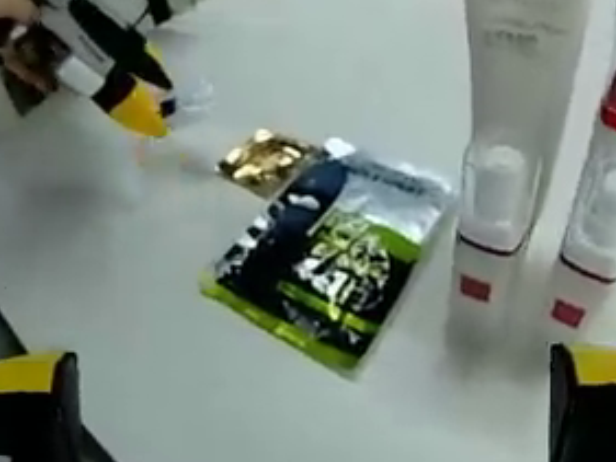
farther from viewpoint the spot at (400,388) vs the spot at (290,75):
spot at (290,75)
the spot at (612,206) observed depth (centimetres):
14.1
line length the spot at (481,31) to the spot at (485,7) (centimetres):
1.2
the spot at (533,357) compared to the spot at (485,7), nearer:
spot at (485,7)
